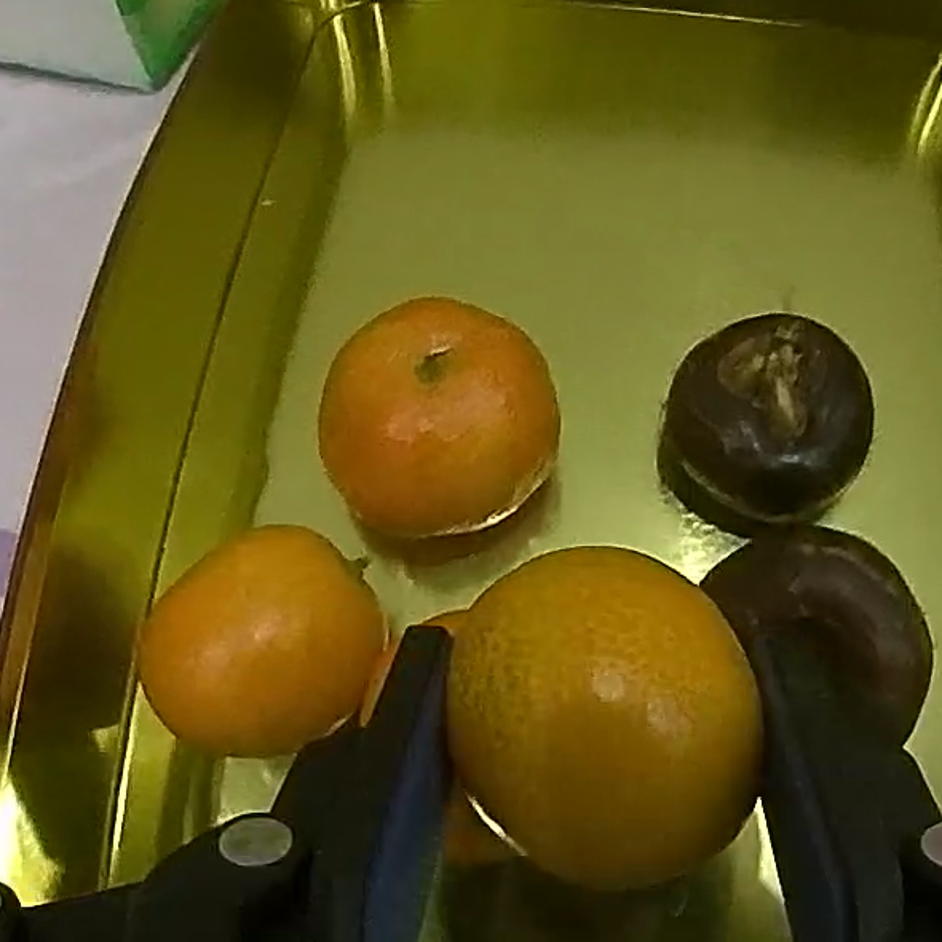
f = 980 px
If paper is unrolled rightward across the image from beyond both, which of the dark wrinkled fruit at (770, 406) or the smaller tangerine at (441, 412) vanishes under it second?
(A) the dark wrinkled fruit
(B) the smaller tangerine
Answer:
(A)
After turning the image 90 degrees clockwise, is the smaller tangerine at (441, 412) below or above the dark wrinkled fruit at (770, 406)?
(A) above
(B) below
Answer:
(A)
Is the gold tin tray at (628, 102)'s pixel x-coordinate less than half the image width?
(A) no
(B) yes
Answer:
(A)
